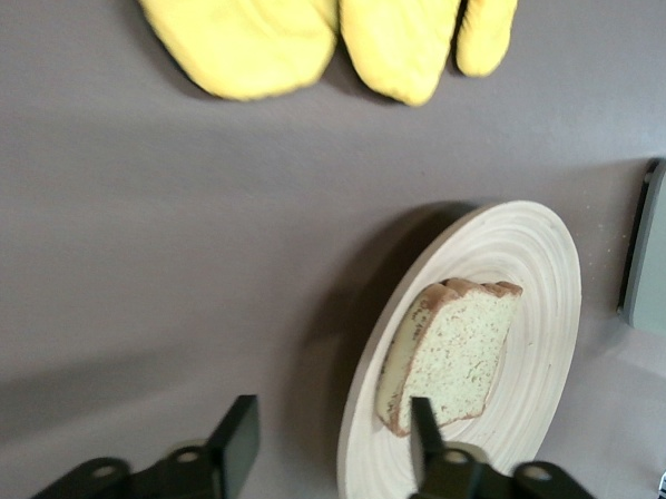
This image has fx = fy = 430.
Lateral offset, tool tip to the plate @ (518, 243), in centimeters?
right 13.4

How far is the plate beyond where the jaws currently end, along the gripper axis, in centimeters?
17.8

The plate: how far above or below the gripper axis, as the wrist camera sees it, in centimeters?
up 6.8

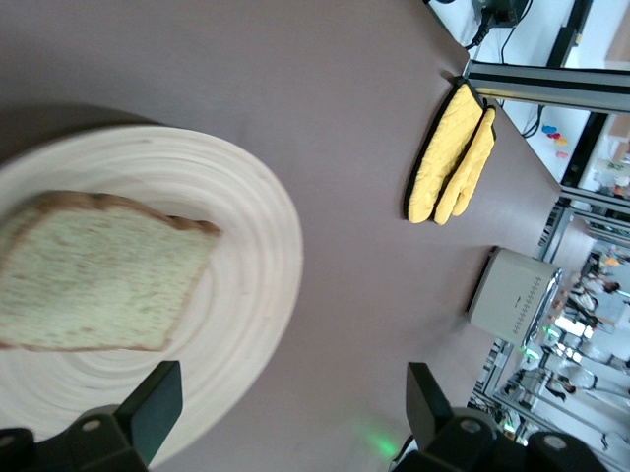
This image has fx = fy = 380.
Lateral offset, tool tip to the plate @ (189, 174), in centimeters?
left 8.7

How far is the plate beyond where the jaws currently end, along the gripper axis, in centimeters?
13.2

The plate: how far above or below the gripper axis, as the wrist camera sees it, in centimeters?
up 10.1

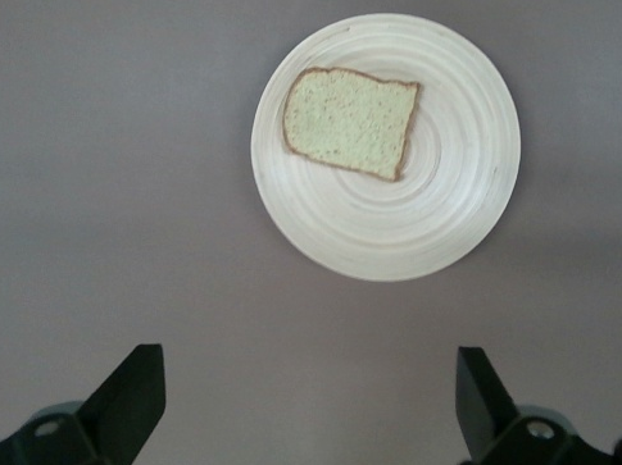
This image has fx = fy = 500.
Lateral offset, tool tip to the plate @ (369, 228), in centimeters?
right 4.4

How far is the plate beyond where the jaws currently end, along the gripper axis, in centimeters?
43.8

